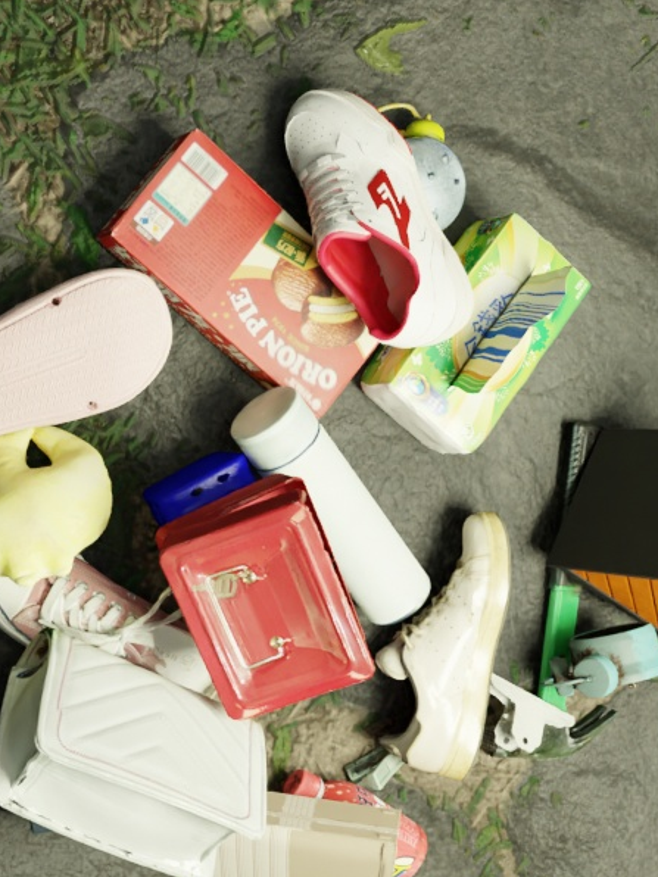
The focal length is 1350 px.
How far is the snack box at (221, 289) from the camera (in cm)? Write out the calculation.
Edges: (144, 182), (357, 371)
Real size parallel to the image plane ≈ 23.7 cm
Apparent size = √((357 - 144)² + (371 - 182)²) = 285 px
Depth = focal length × real size / apparent size = 1350 × 23.7 / 285 = 112.3 cm
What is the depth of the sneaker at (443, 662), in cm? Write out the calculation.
Edges: (473, 513), (424, 772)
Real size parallel to the image plane ≈ 23.7 cm
Apparent size = √((473 - 424)² + (772 - 513)²) = 264 px
Depth = focal length × real size / apparent size = 1350 × 23.7 / 264 = 121.2 cm
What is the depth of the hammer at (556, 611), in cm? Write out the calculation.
Edges: (569, 422), (552, 758)
Real size parallel to the image plane ≈ 31.7 cm
Apparent size = √((569 - 552)² + (758 - 422)²) = 336 px
Depth = focal length × real size / apparent size = 1350 × 31.7 / 336 = 127.4 cm
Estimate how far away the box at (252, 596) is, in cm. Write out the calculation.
Edges: (222, 496), (305, 700)
Real size parallel to the image plane ≈ 17.2 cm
Apparent size = √((305 - 222)² + (700 - 496)²) = 220 px
Depth = focal length × real size / apparent size = 1350 × 17.2 / 220 = 105.5 cm
